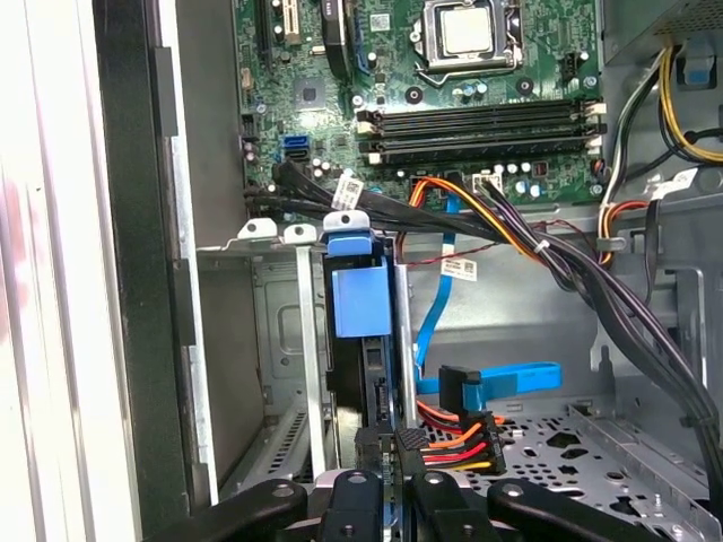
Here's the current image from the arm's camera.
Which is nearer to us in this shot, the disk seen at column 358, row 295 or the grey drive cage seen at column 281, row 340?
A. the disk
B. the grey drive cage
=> A. the disk
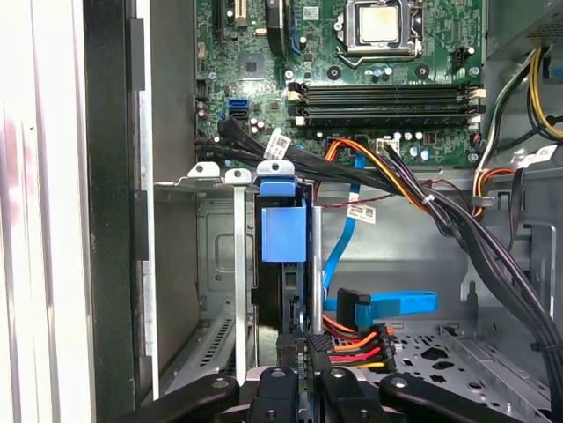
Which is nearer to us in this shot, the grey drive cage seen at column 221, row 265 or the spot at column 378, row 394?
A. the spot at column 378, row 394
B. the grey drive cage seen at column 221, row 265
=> A. the spot at column 378, row 394
